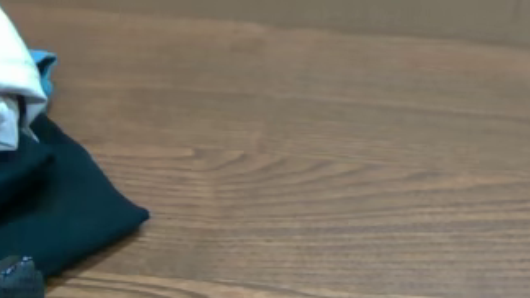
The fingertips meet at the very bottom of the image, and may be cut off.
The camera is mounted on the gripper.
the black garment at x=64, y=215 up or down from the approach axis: Down
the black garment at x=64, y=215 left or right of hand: Left
